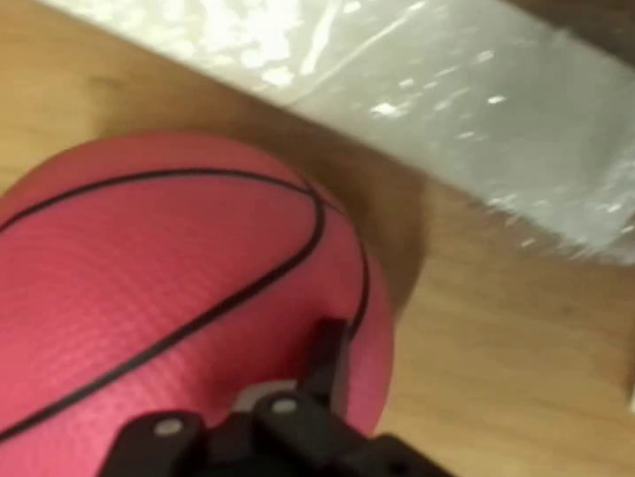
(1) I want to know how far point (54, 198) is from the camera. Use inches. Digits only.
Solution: 6.4
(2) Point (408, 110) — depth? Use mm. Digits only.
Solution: 181
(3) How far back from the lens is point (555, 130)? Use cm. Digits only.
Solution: 18.0
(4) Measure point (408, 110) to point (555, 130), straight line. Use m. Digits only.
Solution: 0.043
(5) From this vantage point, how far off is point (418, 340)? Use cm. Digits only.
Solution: 24.2
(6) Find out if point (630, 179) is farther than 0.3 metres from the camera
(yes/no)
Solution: no
